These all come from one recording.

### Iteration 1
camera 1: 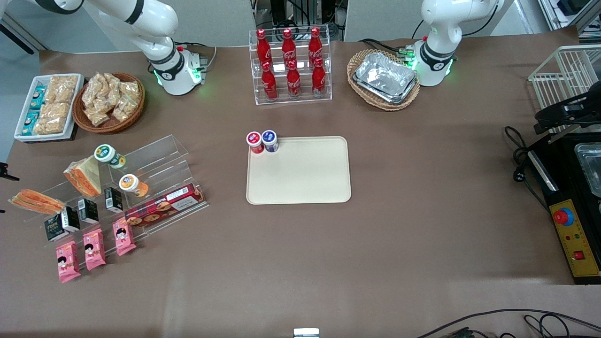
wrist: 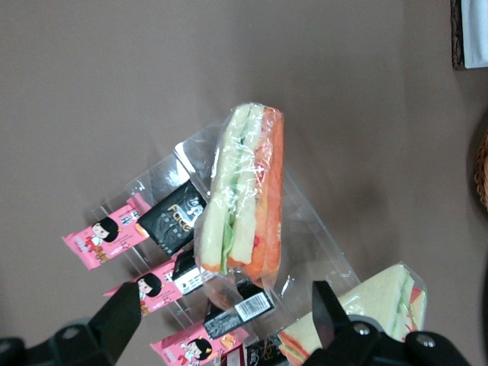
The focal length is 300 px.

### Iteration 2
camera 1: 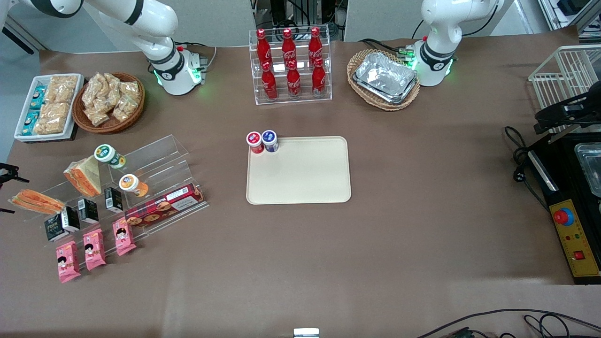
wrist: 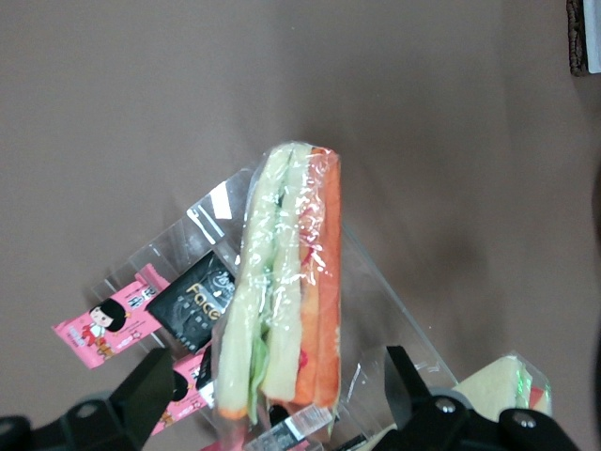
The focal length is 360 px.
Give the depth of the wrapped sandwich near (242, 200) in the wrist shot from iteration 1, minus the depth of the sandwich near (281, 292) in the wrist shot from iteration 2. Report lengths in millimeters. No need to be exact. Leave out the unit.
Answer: 33
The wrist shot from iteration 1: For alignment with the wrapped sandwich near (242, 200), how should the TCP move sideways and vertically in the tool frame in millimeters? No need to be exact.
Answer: 6 right / 37 up
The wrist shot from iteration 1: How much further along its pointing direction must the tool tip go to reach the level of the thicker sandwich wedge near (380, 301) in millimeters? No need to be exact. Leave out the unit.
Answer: 95
